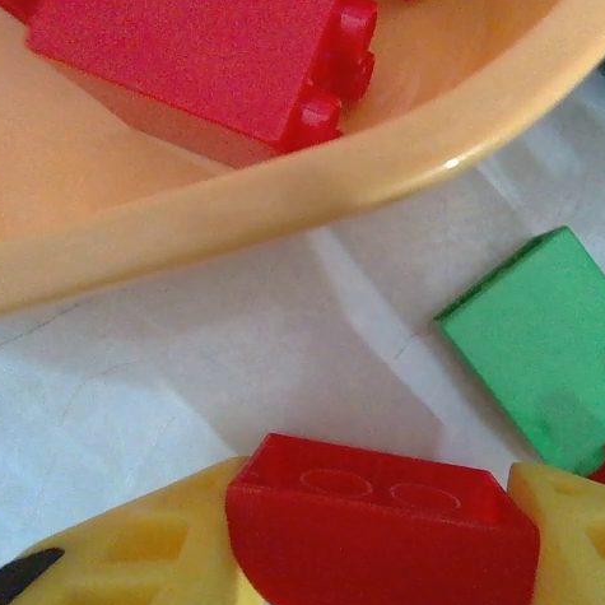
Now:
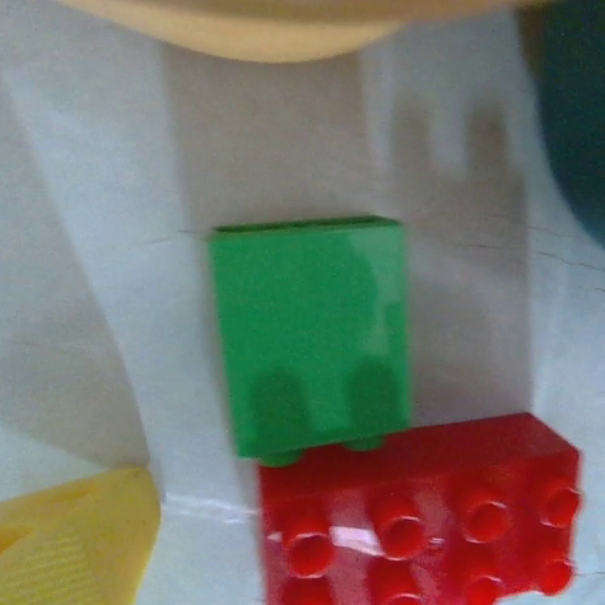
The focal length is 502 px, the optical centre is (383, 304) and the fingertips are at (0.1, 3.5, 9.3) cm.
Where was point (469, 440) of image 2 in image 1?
out of view
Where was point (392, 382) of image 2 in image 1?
out of view
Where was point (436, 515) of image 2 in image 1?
out of view
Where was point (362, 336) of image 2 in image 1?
[594, 331]
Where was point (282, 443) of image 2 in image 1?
[584, 451]
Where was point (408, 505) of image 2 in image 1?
out of view
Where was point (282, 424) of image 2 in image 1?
[577, 435]
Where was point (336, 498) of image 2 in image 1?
out of view
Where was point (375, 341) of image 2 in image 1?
out of view
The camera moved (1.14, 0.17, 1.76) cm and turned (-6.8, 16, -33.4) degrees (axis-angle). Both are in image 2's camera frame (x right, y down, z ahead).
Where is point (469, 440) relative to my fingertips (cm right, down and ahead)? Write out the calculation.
Match in image 1: out of view, so can't triangulate
Estimated depth ≈ 10.4 cm
Right of the camera = (x - centre x) × depth / focal length = (469 - 383) × 10.4 / 502 = 1.8 cm
Down from the camera = (y - centre y) × depth / focal length = (440 - 304) × 10.4 / 502 = 2.8 cm
From the fingertips = (right, down, depth) - fingertips = (1.8, 2.8, 10.4) - (0.1, 3.5, 9.3) = (1.7, -0.7, 1.1) cm
Between the fingers? maybe
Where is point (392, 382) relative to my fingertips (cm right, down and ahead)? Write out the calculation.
Match in image 1: out of view, so can't triangulate
Estimated depth ≈ 8.8 cm
Right of the camera = (x - centre x) × depth / focal length = (392 - 383) × 8.8 / 502 = 0.2 cm
Down from the camera = (y - centre y) × depth / focal length = (382 - 304) × 8.8 / 502 = 1.4 cm
From the fingertips = (right, down, depth) - fingertips = (0.2, 1.4, 8.8) - (0.1, 3.5, 9.3) = (0.1, -2.1, -0.5) cm
Between the fingers? no
